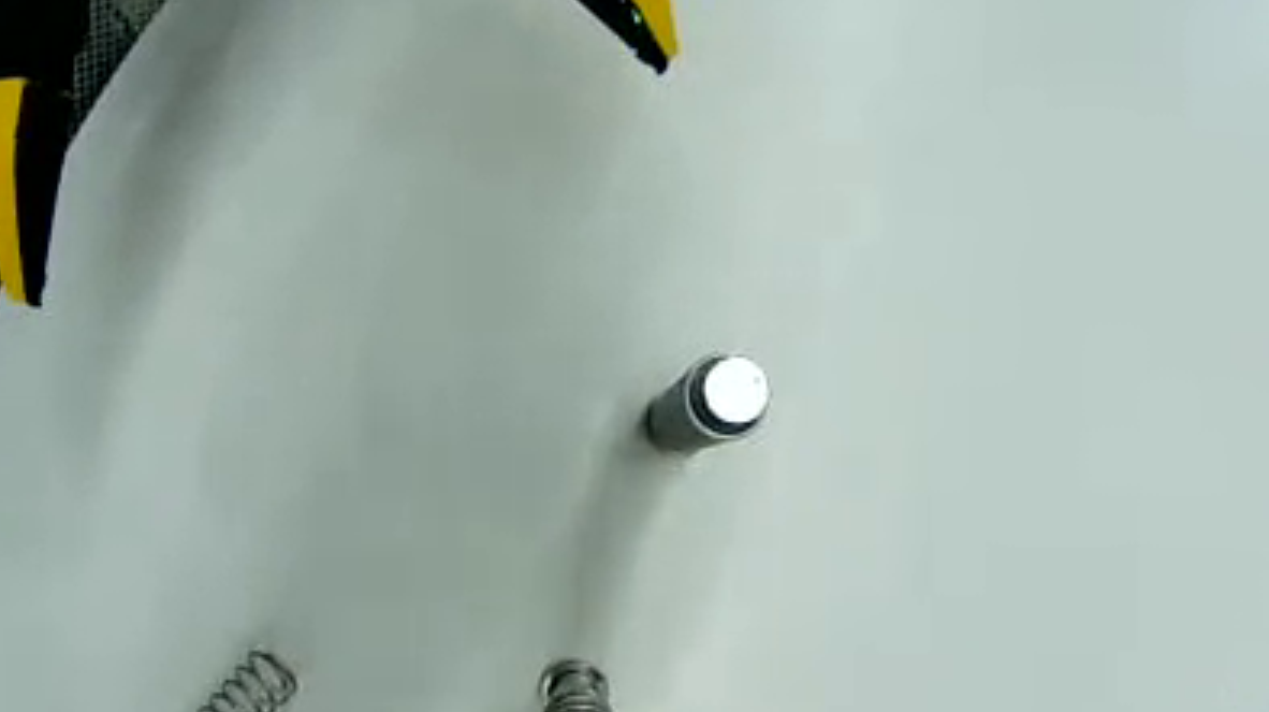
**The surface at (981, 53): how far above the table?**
Its height is 0.0 in.

